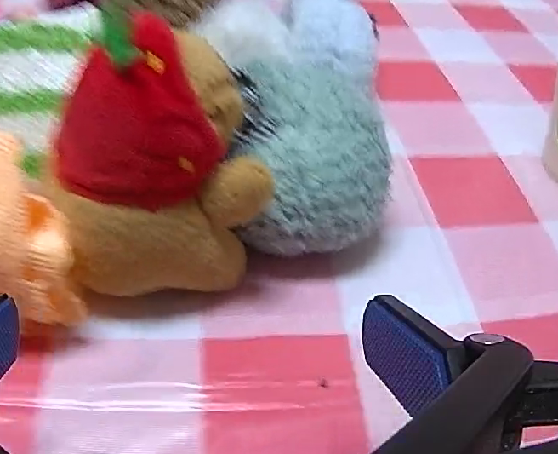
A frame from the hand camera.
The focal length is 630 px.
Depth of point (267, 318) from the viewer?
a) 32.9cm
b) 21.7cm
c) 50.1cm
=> b)
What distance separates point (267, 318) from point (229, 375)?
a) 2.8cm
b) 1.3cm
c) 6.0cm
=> a)
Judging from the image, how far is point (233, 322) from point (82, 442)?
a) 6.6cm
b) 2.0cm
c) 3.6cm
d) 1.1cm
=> a)
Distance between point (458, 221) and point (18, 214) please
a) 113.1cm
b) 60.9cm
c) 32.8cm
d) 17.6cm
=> d)
